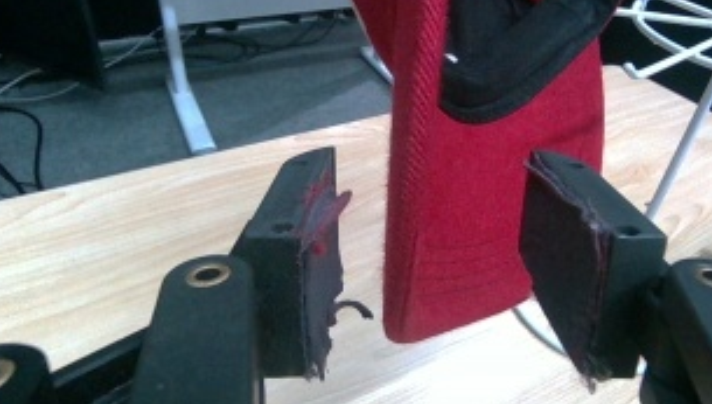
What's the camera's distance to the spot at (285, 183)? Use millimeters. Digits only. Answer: 93
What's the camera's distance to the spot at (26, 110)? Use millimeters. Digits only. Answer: 1585
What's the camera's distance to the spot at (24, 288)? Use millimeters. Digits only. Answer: 340
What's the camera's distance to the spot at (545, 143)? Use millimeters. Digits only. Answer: 203
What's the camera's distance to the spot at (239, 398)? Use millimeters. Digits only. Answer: 52
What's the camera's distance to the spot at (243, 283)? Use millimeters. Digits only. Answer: 69
